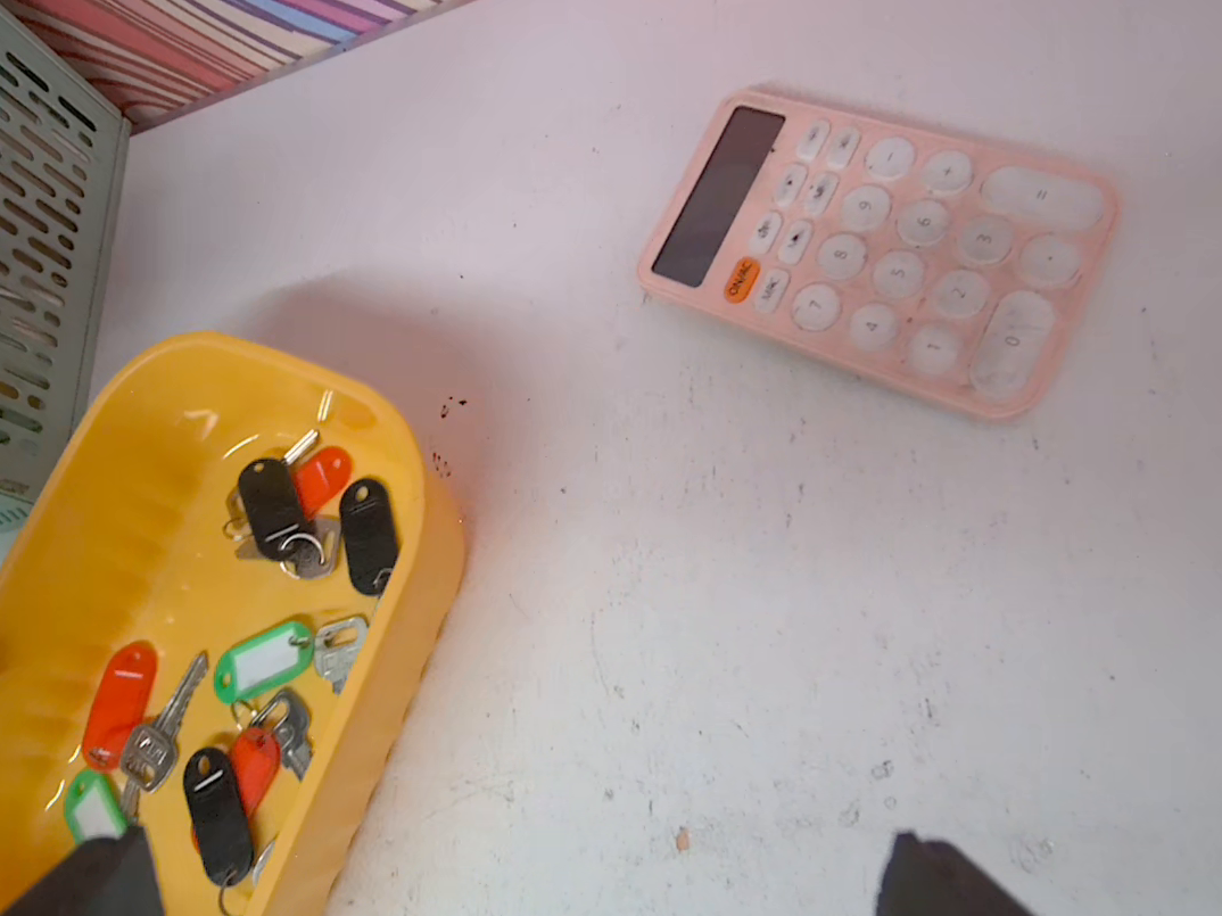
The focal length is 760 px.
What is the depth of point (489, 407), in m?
0.326
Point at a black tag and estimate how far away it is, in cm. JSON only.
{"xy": [365, 506], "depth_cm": 32.5}
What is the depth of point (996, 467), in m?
0.242
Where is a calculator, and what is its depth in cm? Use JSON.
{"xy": [897, 246], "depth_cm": 26.4}
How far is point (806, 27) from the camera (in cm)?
32.4
